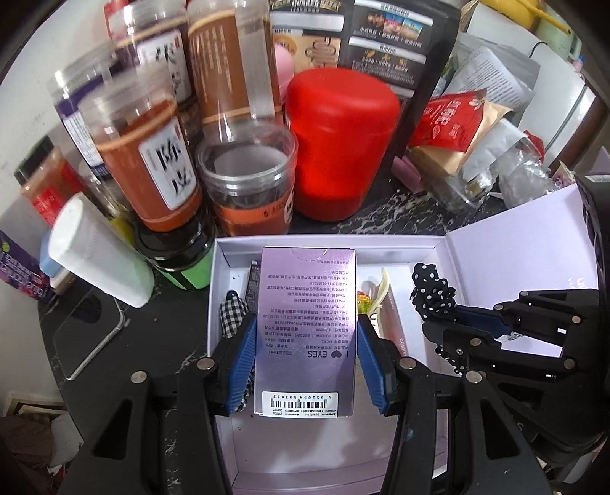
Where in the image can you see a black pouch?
(397, 42)

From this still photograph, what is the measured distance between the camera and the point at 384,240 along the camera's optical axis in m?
0.202

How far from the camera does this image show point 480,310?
119 mm

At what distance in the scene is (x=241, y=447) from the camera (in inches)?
6.09

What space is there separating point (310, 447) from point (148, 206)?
0.782 feet

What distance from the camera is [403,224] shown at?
0.278 meters

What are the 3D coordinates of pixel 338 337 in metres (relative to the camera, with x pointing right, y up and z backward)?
(0.016, -0.038, -0.105)

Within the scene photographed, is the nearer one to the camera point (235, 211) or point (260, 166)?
point (260, 166)

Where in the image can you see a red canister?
(339, 145)

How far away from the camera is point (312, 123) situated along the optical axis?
158 mm

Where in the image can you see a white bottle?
(99, 251)

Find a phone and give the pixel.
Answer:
(88, 335)

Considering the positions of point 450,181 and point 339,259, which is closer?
point 339,259

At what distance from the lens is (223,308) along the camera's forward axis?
0.585 ft

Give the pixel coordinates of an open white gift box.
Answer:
(328, 243)

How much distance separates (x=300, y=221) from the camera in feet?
0.865

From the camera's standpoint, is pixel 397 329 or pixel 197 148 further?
pixel 397 329

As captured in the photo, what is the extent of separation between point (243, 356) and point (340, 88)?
0.187 m

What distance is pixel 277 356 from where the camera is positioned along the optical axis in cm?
10.2

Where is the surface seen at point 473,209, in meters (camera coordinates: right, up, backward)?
(0.224, 0.064, -0.246)

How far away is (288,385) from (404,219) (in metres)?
0.254

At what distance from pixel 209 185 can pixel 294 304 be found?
0.113 metres
